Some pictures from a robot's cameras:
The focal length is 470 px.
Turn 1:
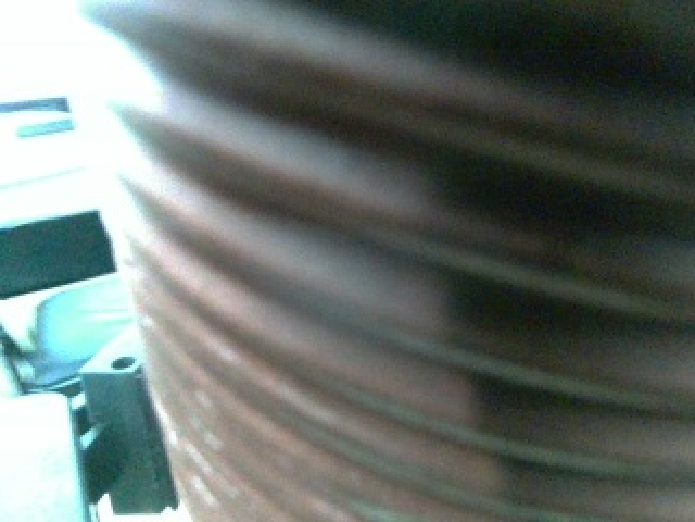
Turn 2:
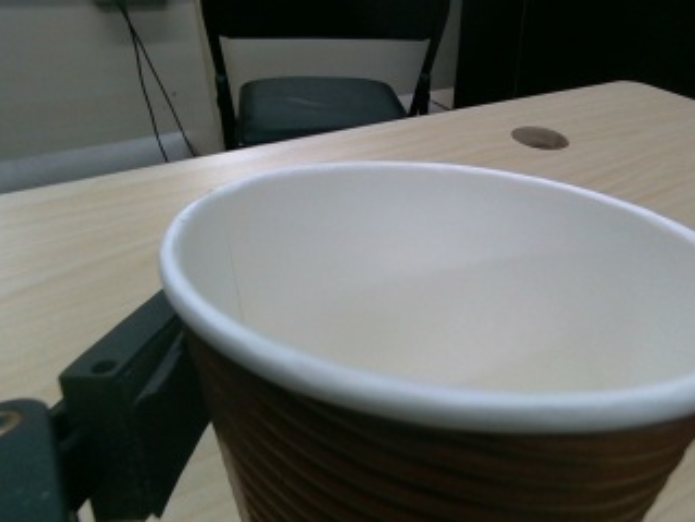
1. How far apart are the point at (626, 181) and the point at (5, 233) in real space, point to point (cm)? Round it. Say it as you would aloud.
forty centimetres
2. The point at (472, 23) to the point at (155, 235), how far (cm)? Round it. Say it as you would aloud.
one hundred thirty-seven centimetres
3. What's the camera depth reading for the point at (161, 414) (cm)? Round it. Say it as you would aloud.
seven centimetres
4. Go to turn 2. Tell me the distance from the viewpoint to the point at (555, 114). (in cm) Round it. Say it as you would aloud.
forty-four centimetres
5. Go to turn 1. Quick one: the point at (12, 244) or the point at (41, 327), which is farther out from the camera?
the point at (41, 327)
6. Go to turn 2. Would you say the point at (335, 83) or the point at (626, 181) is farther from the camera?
the point at (335, 83)
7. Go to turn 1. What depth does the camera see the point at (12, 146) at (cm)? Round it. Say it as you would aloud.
one hundred thirty-six centimetres
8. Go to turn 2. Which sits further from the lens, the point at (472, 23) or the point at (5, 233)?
the point at (472, 23)
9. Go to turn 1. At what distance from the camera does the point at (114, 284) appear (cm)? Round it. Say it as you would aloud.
one hundred twenty-eight centimetres
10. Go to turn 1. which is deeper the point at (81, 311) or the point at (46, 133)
the point at (46, 133)
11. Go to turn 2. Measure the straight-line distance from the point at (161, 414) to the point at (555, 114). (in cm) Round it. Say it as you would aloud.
forty-seven centimetres
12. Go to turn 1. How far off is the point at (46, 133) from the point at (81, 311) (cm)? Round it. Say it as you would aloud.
sixty-one centimetres
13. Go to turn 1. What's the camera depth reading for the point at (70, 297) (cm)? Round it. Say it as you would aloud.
one hundred twenty-four centimetres
